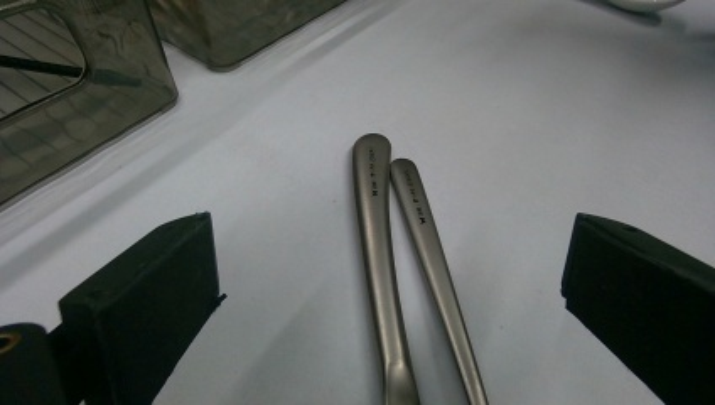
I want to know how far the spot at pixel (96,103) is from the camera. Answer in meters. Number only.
0.150

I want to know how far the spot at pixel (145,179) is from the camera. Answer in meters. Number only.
0.156

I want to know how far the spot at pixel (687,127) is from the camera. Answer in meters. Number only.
0.214

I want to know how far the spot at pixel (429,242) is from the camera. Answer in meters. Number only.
0.145

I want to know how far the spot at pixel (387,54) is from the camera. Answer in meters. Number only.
0.229

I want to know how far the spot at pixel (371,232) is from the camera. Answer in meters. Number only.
0.144

